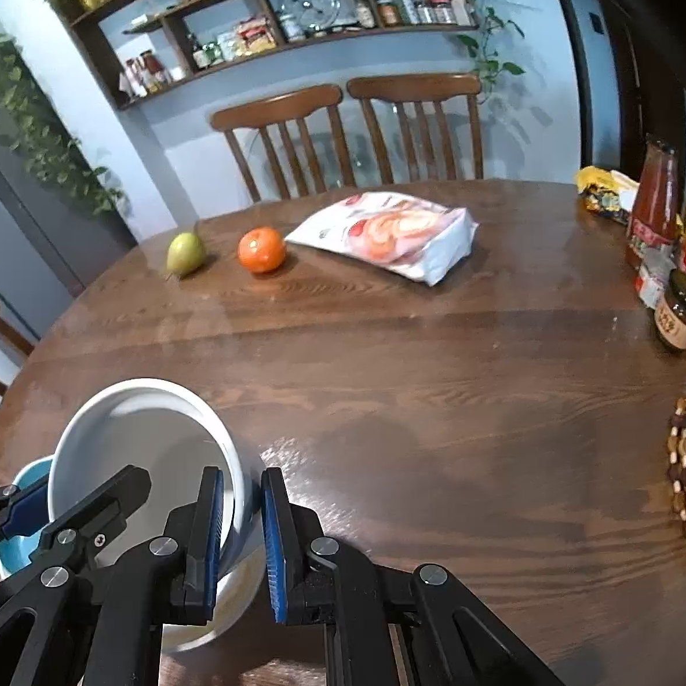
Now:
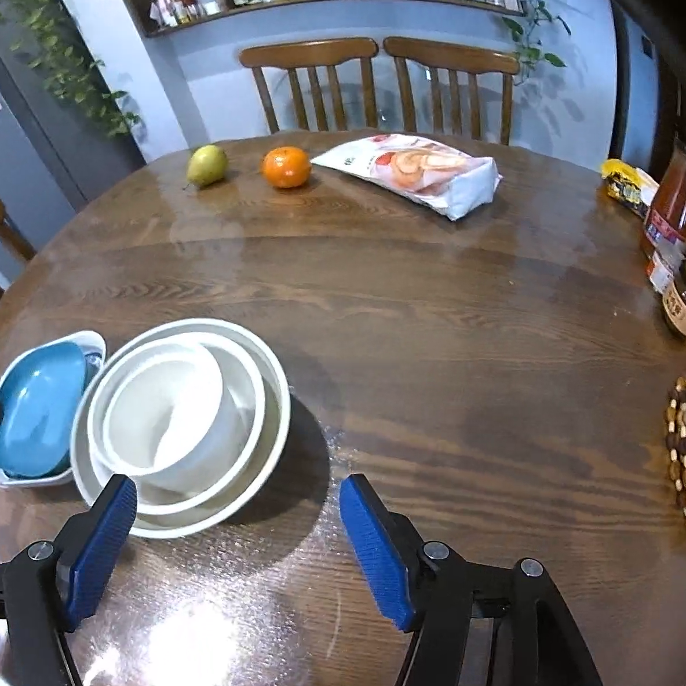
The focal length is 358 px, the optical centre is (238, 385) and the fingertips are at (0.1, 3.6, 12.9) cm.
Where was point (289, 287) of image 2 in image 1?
[272, 387]
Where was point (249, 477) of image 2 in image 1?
[244, 597]
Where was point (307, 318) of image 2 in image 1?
[290, 421]
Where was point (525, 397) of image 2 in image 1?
[515, 471]
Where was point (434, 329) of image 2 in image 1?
[418, 416]
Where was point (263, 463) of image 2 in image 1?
[257, 577]
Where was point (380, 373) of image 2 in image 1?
[365, 473]
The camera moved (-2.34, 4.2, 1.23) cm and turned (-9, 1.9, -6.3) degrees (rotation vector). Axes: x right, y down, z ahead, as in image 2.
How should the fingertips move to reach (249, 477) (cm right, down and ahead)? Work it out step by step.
In image 1: (244, 597)
Lens distortion: too large to triangulate
Depth by eye: about 17.7 cm
Right of the camera: about 0.5 cm
Down from the camera: about 4.7 cm
From the fingertips = (right, down, depth) - fingertips = (0.5, 4.7, 17.7) - (0.1, 3.6, 12.9) = (0.4, 1.1, 4.8) cm
Between the fingers? no
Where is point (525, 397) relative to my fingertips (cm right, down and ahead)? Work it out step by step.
In image 1: (515, 471)
Lens distortion: too large to triangulate
Depth by eye: about 19.6 cm
Right of the camera: about 20.6 cm
Down from the camera: about 0.8 cm
From the fingertips = (right, down, depth) - fingertips = (20.6, 0.8, 19.6) - (0.1, 3.6, 12.9) = (20.5, -2.8, 6.7) cm
Between the fingers? no
